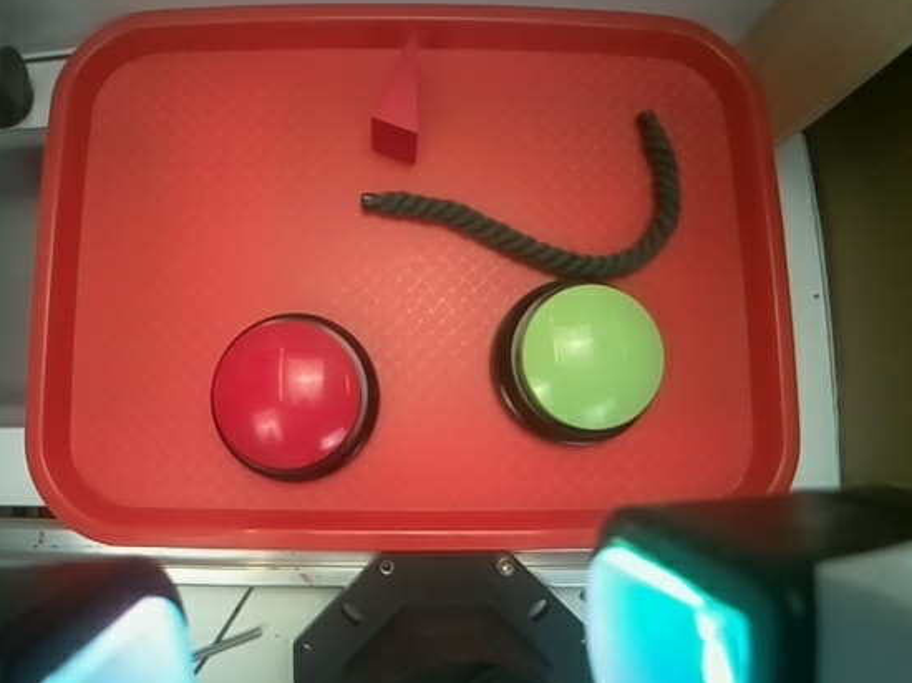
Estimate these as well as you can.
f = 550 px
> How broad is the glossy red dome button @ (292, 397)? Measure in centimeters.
About 8.1 cm across.
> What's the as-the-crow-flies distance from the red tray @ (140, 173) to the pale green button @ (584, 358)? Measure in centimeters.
Roughly 26.3 cm in a straight line.
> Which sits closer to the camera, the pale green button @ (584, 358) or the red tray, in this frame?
It looks like the pale green button is nearer.
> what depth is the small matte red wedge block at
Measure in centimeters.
I'd say 28.1 cm.
